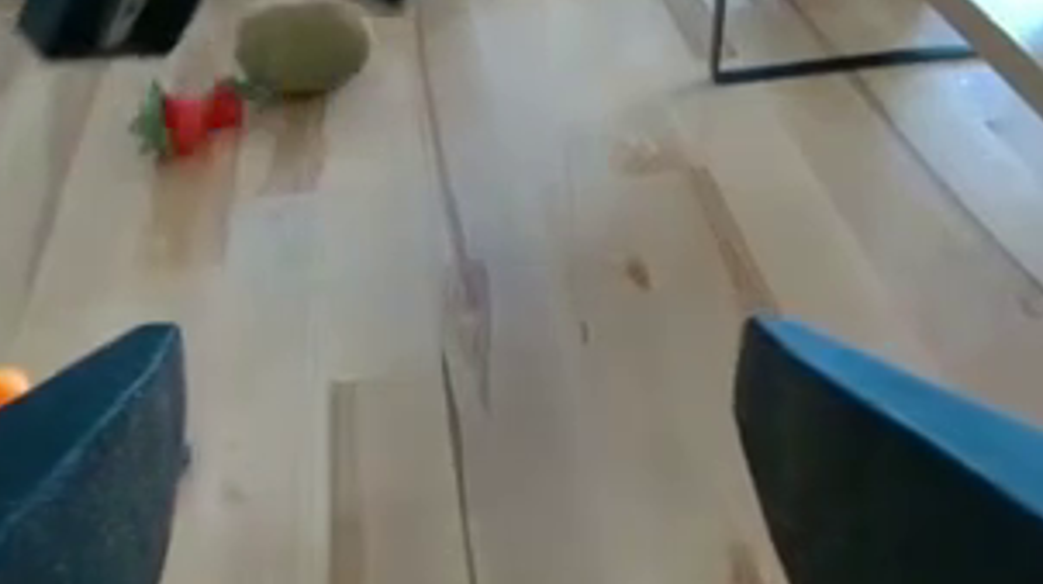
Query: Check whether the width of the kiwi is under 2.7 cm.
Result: No
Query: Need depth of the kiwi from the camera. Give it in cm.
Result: Maybe 59.9 cm.
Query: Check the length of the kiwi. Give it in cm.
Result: Around 7.0 cm, longest side.
